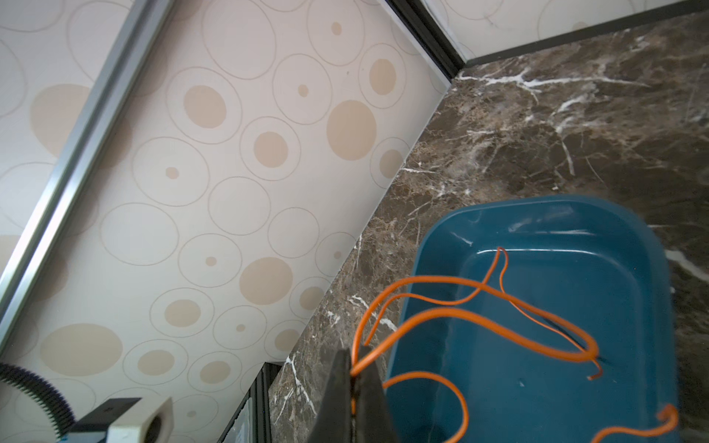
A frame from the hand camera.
Estimate, in the real 3D scene, the distance from the spot at (189, 42) to the spot at (271, 294). I need it in centimetres. Just the number. 43.0
Is the spot at (61, 320) more distant from the camera than 31 centimeters? yes
How far away from the viewer does the spot at (271, 294) sit (centimetres)? Just the number. 52.8
Does the spot at (363, 48) sit beyond the 80 centimeters mark from the camera? no
